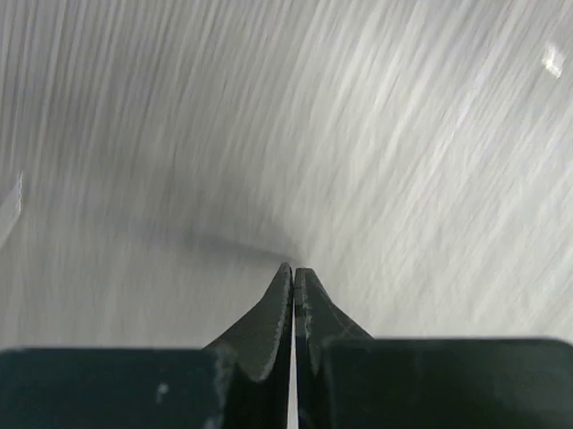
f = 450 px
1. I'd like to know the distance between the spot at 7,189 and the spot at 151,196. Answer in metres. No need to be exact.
I'd say 0.04 m.
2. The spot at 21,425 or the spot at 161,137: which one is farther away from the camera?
The spot at 161,137 is more distant.
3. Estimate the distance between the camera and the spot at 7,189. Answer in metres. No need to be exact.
Estimated at 0.14 m.
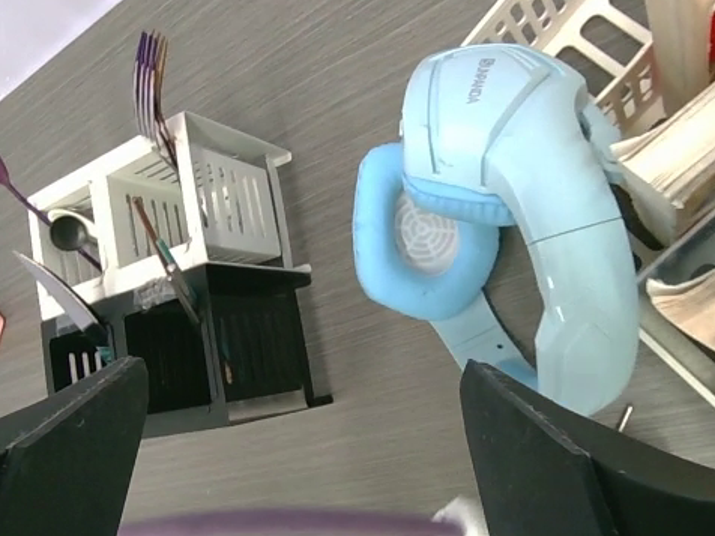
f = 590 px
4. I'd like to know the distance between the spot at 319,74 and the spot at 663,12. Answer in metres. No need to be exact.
I'd say 0.31 m.
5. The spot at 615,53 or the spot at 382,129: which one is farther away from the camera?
The spot at 382,129 is more distant.
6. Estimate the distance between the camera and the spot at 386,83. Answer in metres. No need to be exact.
Estimated at 0.48 m.
